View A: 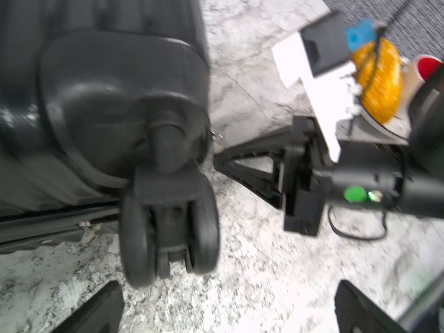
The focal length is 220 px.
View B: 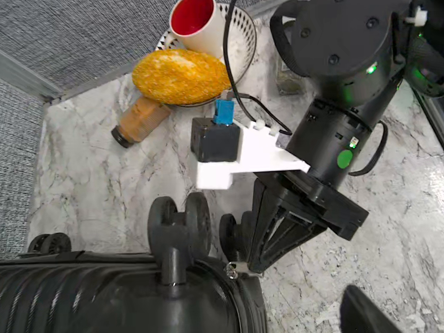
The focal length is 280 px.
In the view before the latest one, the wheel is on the left.
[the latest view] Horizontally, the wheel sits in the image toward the left.
